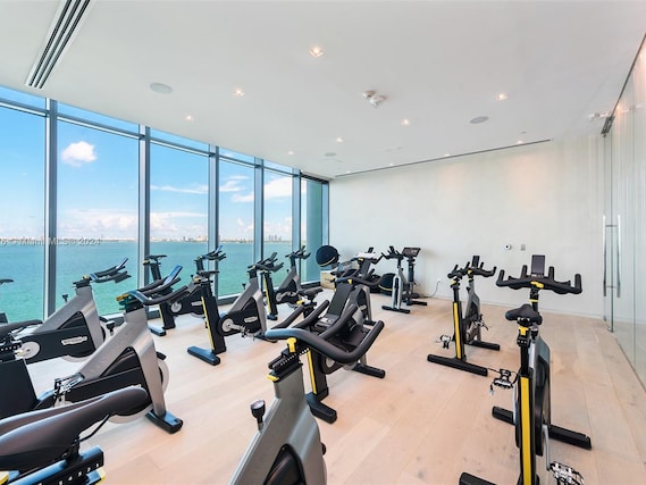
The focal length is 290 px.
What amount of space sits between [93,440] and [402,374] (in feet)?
8.73

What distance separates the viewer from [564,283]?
2.18 m

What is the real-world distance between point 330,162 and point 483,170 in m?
3.39

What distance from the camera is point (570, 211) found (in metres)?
5.49

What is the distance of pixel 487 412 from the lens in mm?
2388

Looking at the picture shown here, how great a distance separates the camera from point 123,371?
81.5 inches

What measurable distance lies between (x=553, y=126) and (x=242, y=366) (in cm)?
583

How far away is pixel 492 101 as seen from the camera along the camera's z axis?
3875 mm

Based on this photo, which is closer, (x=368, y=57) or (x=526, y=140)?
(x=368, y=57)

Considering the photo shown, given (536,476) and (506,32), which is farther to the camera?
(506,32)

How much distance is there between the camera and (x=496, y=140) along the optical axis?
538 centimetres

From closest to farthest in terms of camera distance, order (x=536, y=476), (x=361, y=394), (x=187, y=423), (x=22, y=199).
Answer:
(x=536, y=476), (x=187, y=423), (x=361, y=394), (x=22, y=199)

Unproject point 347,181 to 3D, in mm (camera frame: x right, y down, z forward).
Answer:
(735, -1809, 8569)

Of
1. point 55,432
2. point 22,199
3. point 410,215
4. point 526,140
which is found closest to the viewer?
point 55,432

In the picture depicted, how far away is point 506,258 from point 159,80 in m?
6.72

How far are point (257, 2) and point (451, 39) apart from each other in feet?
5.70

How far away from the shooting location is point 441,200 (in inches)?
273

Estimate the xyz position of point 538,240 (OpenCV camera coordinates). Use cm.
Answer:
(424, -4, 578)

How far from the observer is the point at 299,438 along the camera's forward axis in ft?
4.03

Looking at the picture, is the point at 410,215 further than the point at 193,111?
Yes

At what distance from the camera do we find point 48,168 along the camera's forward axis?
3.97 metres

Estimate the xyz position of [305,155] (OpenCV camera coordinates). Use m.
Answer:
(-0.38, -1.92, 6.35)

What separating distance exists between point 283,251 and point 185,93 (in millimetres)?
4824
